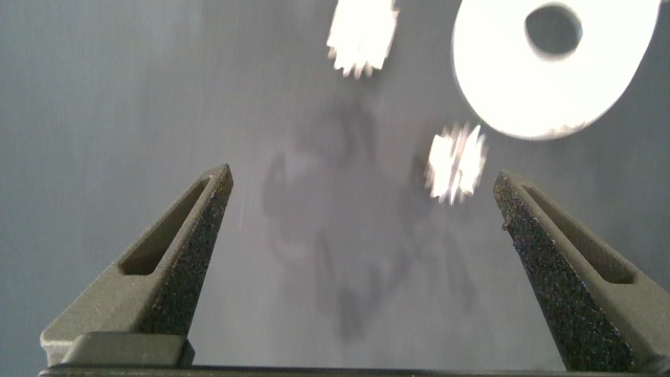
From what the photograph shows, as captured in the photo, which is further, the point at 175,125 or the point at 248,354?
the point at 248,354

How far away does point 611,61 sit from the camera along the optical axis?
24.0 centimetres

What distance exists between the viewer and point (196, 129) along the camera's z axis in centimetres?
25.2

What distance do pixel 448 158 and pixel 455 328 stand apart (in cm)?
15.0

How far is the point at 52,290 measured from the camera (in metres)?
0.276

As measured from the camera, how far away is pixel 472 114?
0.831 feet

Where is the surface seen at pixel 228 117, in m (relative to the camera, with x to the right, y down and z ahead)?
(-0.078, -0.052, 0.251)

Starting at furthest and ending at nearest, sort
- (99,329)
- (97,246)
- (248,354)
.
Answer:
(248,354) → (97,246) → (99,329)

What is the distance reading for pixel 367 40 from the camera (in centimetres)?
22.8

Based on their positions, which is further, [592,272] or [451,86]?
[451,86]

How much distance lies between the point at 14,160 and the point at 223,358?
0.744ft

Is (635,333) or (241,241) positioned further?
(241,241)

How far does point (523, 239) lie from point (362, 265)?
0.187 meters

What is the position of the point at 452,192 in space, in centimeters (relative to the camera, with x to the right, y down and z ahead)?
(9.3, 0.3, 26.7)

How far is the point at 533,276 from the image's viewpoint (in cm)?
9.8

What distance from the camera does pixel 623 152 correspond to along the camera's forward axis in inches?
10.34

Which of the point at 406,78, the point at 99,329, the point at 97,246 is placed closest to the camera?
the point at 99,329

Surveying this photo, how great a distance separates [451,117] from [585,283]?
19.5cm

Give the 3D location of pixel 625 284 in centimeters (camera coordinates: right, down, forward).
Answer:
(6.9, 2.3, 8.0)

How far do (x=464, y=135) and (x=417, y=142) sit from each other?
3.6cm

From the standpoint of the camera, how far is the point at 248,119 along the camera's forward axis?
9.91 inches

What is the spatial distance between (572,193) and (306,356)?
0.261m

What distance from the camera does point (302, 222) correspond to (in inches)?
10.68
